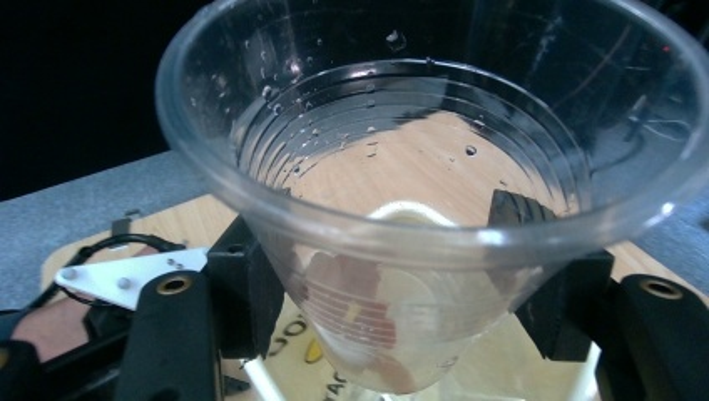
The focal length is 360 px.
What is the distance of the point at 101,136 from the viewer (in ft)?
4.50

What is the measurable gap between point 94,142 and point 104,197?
0.21 meters

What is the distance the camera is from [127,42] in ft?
3.91

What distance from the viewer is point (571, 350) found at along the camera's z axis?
75 mm

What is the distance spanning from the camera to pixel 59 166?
1393 mm

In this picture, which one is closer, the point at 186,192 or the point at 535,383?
the point at 535,383

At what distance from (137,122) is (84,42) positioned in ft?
1.04

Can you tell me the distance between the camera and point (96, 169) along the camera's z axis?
4.776 ft

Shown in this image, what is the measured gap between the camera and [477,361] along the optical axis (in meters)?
0.32

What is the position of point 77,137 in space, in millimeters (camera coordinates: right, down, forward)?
(-1028, -232, 1343)

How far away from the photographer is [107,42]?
1.17 meters

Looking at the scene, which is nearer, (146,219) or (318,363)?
(318,363)

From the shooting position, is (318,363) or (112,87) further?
(112,87)

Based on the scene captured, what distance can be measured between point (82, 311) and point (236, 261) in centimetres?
27.6

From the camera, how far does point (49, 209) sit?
137.8cm

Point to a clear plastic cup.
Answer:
(418, 167)

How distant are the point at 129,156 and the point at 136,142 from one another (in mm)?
75

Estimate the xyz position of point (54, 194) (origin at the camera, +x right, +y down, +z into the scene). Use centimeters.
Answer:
(-119.3, -2.2, 143.6)
